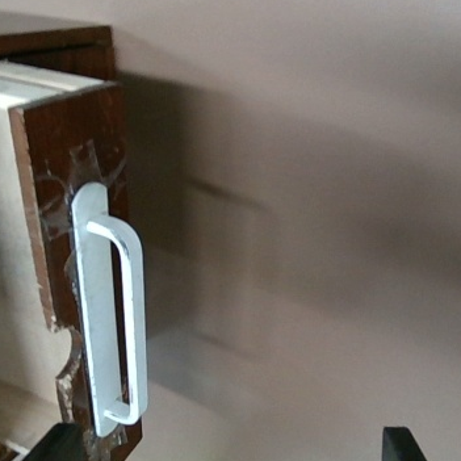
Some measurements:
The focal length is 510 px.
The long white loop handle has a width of 4 centimetres.
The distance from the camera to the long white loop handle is 37 centimetres.
